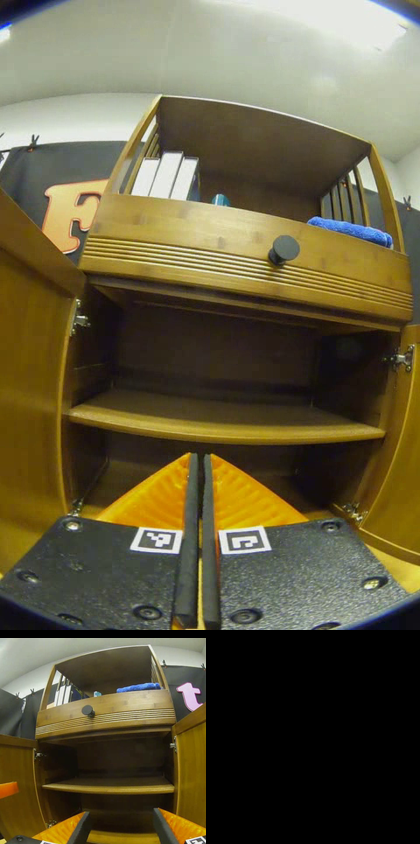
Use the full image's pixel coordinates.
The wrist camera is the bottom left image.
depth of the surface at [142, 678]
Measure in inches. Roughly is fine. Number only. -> 32
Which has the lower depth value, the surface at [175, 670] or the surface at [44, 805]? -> surface at [44, 805]
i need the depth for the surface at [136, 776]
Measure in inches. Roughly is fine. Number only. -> 25
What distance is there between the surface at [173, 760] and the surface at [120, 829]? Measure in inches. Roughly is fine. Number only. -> 18
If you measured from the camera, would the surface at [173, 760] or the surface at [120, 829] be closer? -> surface at [173, 760]
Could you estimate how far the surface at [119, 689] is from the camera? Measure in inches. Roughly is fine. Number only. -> 19
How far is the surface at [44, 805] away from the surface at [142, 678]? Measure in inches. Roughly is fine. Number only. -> 41
